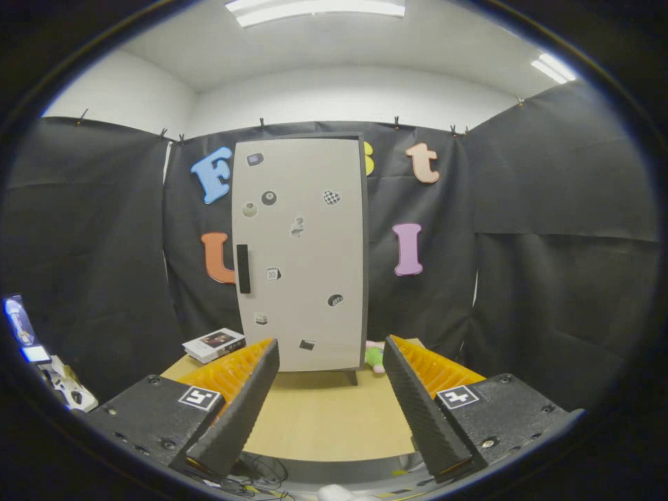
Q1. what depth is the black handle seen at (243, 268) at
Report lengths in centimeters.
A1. 62.3 centimeters

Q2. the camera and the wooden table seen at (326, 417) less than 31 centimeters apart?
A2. nope

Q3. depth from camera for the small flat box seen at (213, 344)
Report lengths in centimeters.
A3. 76.4 centimeters

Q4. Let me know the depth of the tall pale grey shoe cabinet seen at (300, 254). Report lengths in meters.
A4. 0.626 meters

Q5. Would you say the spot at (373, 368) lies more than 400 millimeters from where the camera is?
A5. yep

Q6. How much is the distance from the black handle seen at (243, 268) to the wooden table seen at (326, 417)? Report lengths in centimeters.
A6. 58.2 centimeters

